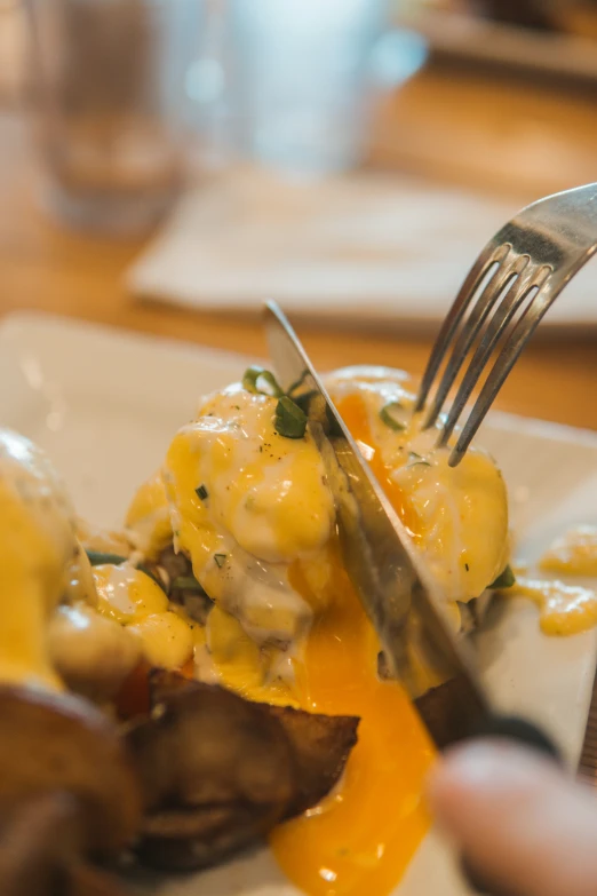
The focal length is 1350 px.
[request] Quick one: depth of the spot at pixel column 61, row 183?
[reply] 53.1 cm
[request] How do the spot at pixel column 104, row 230 and the fork tine located at column 506, row 362 compare, which is closer to the camera?
[reply] The fork tine located at column 506, row 362
[request] Give an estimate of the distance between the knife located at column 392, row 576 and the fork tine located at column 506, row 362.
[reply] 6.2 cm
[request] Tell me how far into the scene the spot at pixel column 391, row 453 sits, measured from the camera.
[reply] 31.5 cm
[request] The white napkin closer than 30 cm to the lens? True or false?
[reply] False
[request] what depth is the knife located at column 392, row 576 at
[reply] 27.7 cm
[request] For this image, determine the depth of the spot at pixel column 451, row 565.
[reply] 29.9 cm
[request] How distant is the white napkin located at column 319, row 245 from the spot at pixel column 61, row 183?
[reply] 10.7 cm
